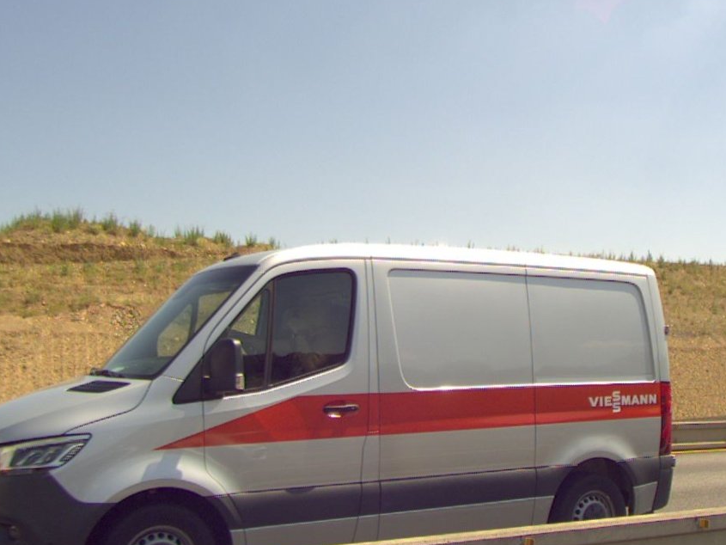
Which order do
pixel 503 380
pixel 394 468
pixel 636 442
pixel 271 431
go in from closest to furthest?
pixel 271 431, pixel 394 468, pixel 503 380, pixel 636 442

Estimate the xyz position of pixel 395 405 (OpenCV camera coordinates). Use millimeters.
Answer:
(224, 844, 5540)

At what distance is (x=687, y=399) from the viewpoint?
6728mm

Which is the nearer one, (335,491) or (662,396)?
(335,491)

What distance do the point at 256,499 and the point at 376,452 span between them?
2.76 ft

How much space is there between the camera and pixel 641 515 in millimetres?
5356

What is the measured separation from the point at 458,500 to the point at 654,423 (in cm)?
189

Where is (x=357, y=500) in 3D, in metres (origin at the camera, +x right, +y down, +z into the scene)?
(-0.03, 1.40, 5.30)

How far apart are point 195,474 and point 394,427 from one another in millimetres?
1314

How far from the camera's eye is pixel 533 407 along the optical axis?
19.7 ft

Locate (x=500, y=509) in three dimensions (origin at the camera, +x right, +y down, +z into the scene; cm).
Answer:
(98, 161, 581)

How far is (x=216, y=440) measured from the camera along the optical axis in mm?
5045

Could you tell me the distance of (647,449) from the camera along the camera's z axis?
254 inches

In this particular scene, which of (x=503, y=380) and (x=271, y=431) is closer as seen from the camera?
(x=271, y=431)

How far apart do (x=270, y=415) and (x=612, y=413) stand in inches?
109

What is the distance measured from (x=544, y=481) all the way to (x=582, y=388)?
746 mm

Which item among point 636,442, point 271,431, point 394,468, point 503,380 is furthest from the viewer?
point 636,442

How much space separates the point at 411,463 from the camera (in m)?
5.54

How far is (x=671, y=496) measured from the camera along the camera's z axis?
661cm

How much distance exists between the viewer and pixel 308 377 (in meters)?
5.31

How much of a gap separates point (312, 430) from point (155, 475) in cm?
98

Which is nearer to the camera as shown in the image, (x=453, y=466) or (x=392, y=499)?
(x=392, y=499)

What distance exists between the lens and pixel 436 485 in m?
5.63
